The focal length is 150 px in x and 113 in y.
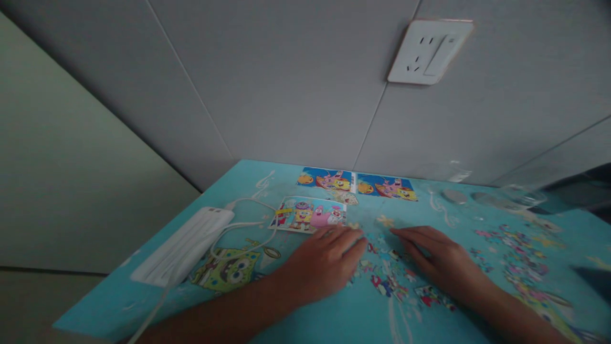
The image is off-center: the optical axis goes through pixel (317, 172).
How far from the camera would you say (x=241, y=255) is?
258 millimetres

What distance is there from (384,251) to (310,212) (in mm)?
166

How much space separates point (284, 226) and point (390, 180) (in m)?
0.34

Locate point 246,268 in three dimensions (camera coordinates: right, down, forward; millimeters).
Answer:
(-116, 208, 242)

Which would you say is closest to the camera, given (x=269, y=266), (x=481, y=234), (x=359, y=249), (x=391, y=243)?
(x=359, y=249)

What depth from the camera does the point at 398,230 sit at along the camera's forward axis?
10.40 inches

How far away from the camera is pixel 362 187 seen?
408 millimetres

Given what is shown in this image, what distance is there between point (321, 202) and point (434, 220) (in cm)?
26.4

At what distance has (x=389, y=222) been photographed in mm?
325

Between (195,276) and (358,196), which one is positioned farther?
(358,196)

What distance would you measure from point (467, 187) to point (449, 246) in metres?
0.34

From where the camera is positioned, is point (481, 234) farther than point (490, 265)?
Yes

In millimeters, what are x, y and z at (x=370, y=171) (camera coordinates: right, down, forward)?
(163, -4, 456)

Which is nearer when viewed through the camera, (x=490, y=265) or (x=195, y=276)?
(x=195, y=276)

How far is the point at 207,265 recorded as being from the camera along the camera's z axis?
0.799 ft

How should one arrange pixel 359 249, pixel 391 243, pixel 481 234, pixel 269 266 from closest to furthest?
1. pixel 359 249
2. pixel 269 266
3. pixel 391 243
4. pixel 481 234

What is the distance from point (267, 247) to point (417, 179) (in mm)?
459

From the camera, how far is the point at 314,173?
451mm

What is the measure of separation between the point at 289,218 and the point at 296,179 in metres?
0.15

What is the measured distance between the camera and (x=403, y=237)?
0.25 metres

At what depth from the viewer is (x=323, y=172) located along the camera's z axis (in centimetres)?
45.4

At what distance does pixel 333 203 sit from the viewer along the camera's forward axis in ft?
1.14

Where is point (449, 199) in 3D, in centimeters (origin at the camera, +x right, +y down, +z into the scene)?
(34.8, 9.4, 38.9)
